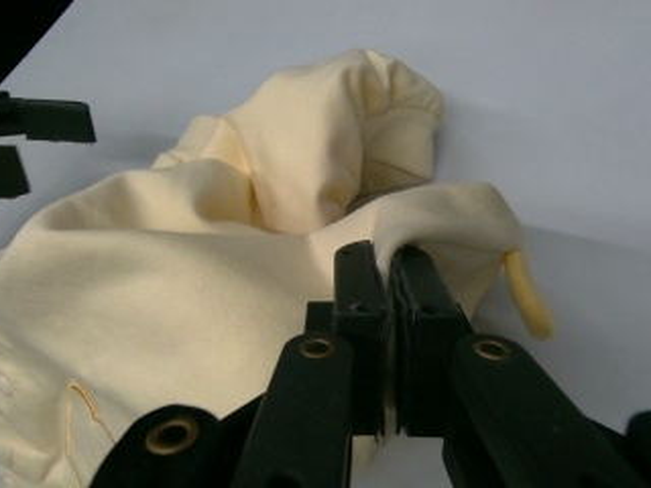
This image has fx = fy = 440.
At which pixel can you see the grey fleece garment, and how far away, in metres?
No grey fleece garment visible.

